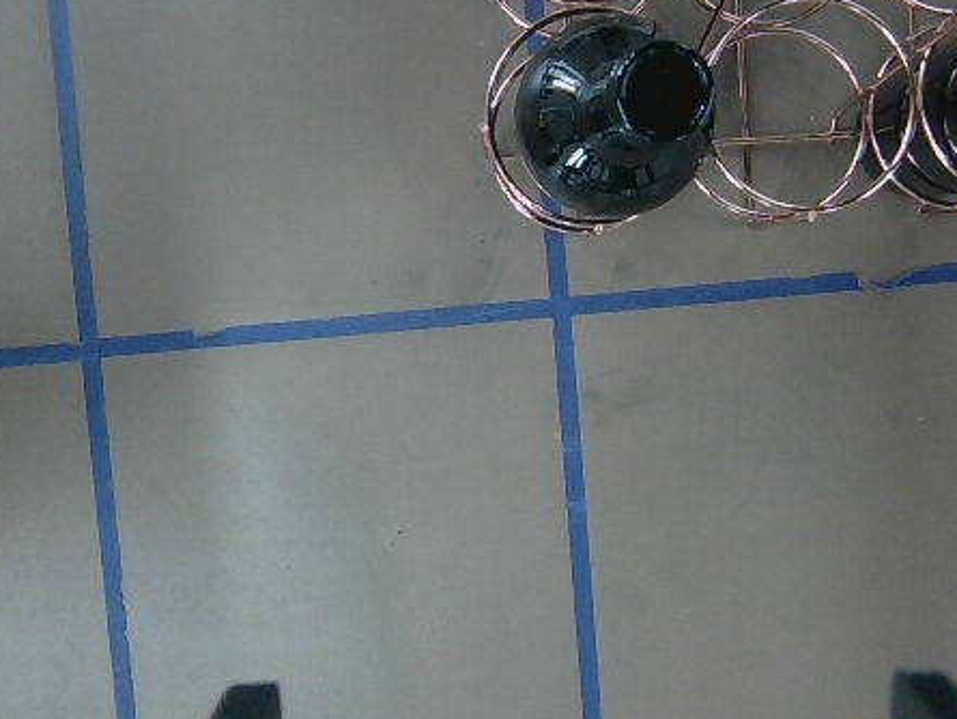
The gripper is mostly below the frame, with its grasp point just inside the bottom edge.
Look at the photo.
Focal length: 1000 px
<question>How far must the jaws travel forward to reach the level of the bottle at (613, 95)? (in meters) Answer in a sentence.</question>
<answer>Measured along the approach axis, the fingertips are short of the bottle at (613, 95) by 0.113 metres.</answer>
<question>Does reaching the bottle at (613, 95) mean moving the hand left or right? Answer in a sentence.</question>
<answer>With the gripper as reference, the bottle at (613, 95) sits to the right.</answer>
